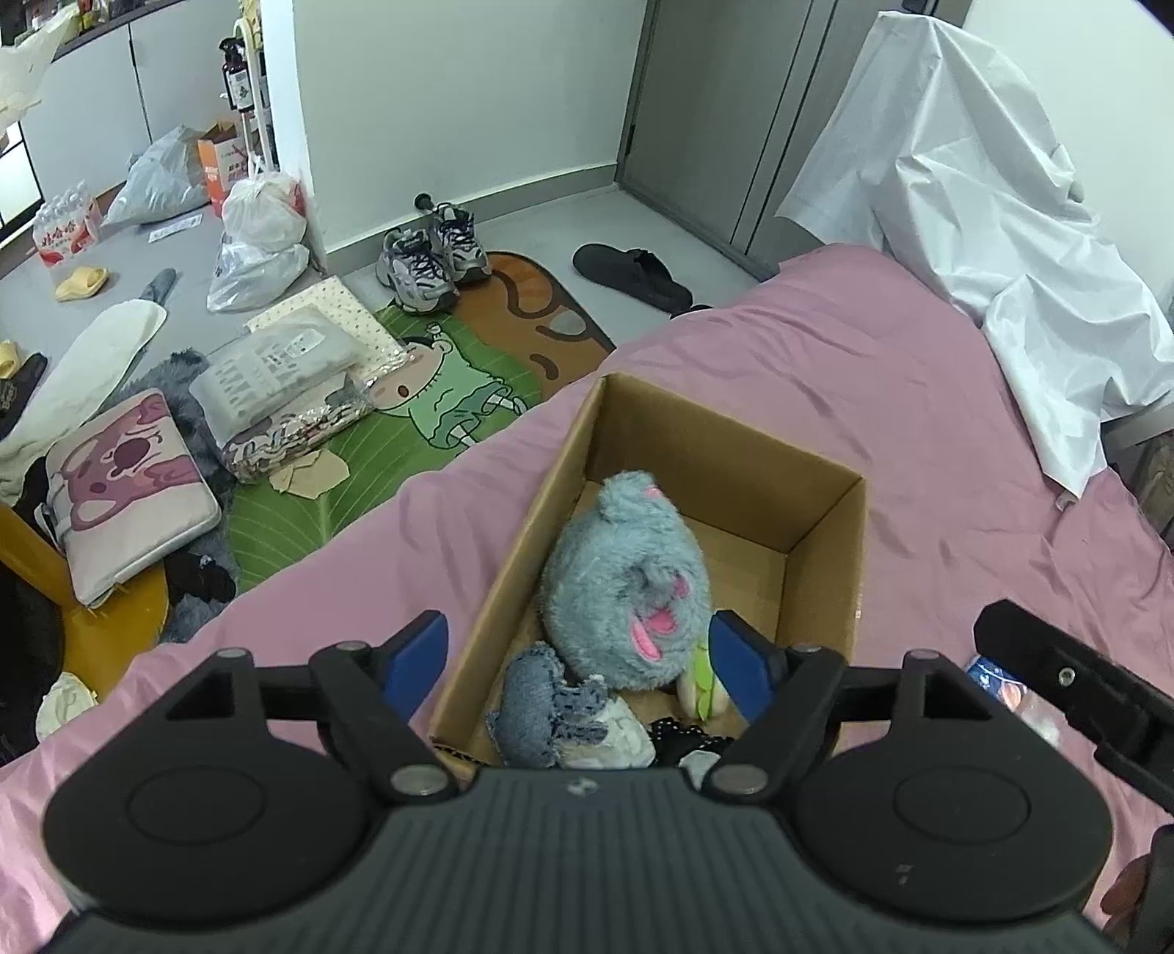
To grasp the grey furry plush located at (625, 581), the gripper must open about 8.4 centimetres.
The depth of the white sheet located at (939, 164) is 50.5 centimetres.
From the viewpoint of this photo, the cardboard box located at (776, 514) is 31.1 centimetres away.
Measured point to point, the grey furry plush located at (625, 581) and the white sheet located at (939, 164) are 69.8 centimetres apart.
